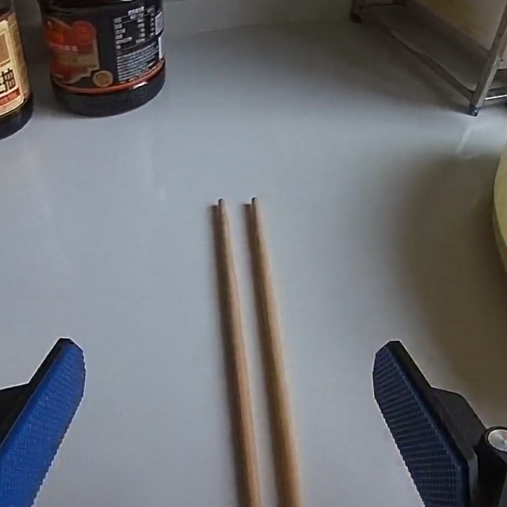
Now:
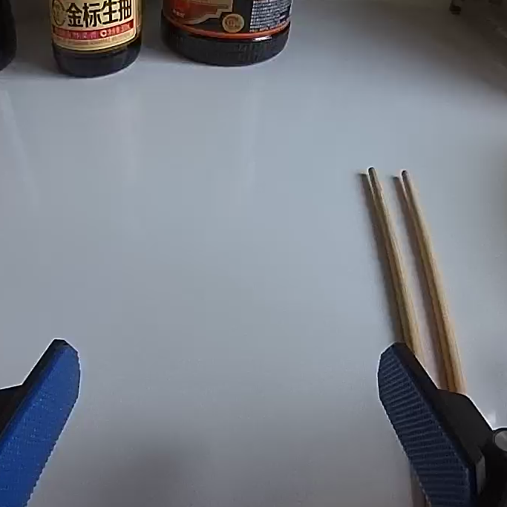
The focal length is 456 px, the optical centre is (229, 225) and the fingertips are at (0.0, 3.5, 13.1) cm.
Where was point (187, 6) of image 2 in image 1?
[63, 68]
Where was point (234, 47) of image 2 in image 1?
[113, 97]
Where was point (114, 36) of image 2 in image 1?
[4, 105]
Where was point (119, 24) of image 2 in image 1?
[6, 95]
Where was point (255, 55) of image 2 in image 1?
[137, 100]
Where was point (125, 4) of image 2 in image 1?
[7, 77]
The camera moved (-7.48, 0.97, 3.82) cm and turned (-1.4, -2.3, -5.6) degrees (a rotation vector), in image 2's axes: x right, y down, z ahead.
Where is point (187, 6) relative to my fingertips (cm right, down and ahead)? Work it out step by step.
Same point in image 1: (63, 68)
Lens distortion: too large to triangulate
Depth: about 29.0 cm
Right of the camera: about -2.9 cm
Down from the camera: about -15.3 cm
From the fingertips = (right, down, depth) - fingertips = (-2.9, -15.3, 29.0) - (0.0, 3.5, 13.1) = (-2.9, -18.8, 15.9) cm
Would closing now pinch that exact spot? no
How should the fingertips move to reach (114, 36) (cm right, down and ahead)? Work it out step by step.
Same point in image 1: (4, 105)
Lens distortion: too large to triangulate
Depth: about 28.0 cm
Right of the camera: about -7.7 cm
Down from the camera: about -12.7 cm
From the fingertips = (right, down, depth) - fingertips = (-7.7, -12.7, 28.0) - (0.0, 3.5, 13.1) = (-7.7, -16.2, 14.9) cm
Would closing now pinch that exact spot? no
